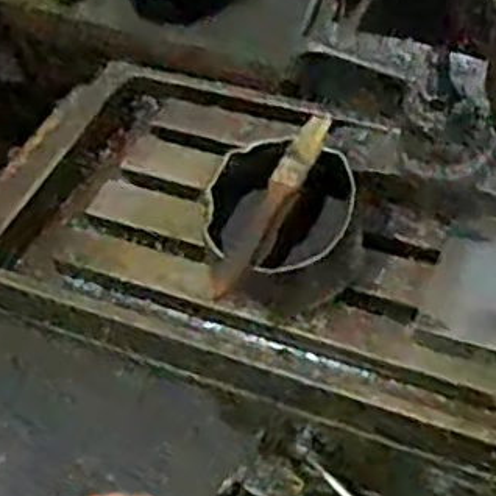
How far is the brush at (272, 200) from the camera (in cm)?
56.3
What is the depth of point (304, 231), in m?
0.56
